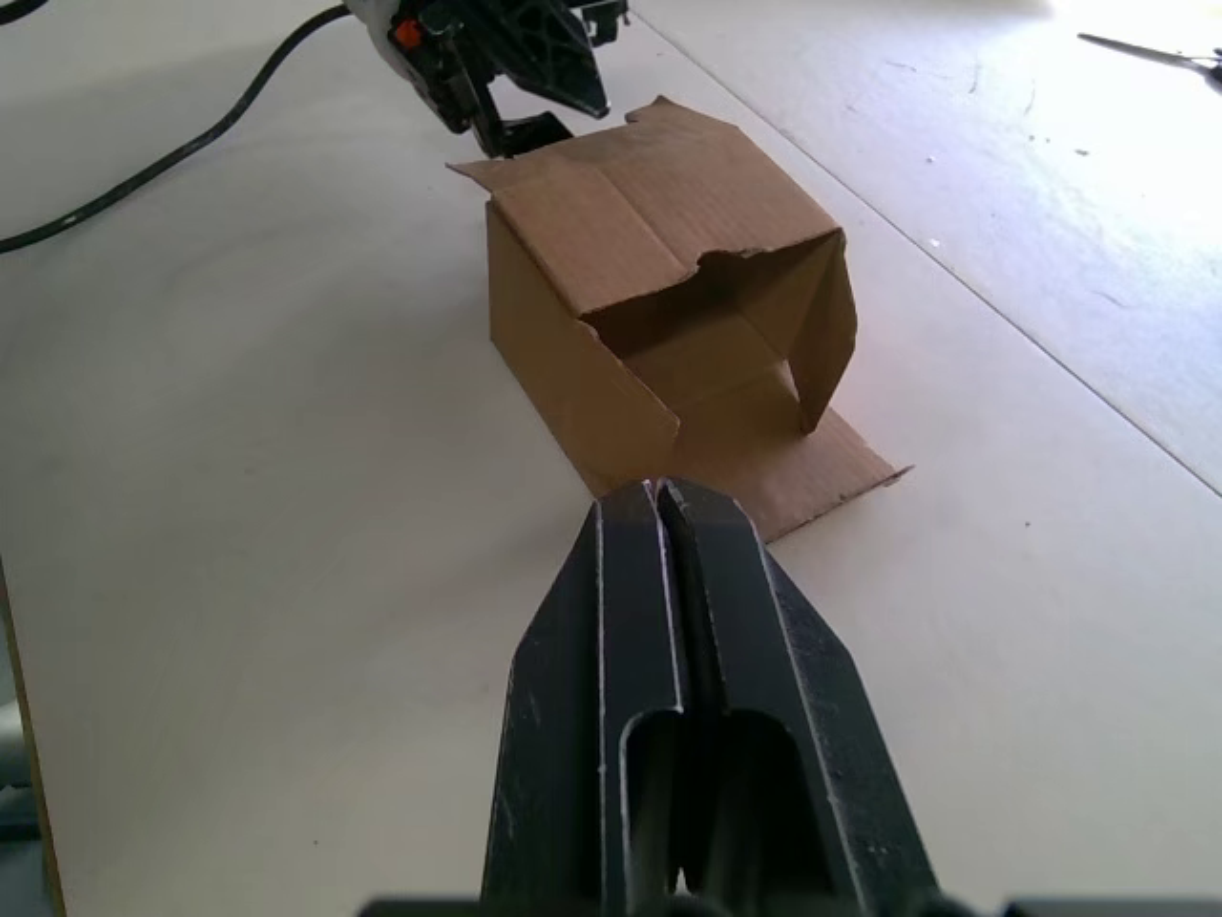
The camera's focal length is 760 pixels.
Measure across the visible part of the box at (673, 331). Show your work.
Physical size ≈ 12.0 cm
Edge pixels: (522, 383), (846, 274)
Size in pixels = √((846 − 522)² + (383 − 274)²) = 342 px
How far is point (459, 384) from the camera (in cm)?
28.5
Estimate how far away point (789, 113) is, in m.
0.424
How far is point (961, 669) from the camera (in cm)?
23.7
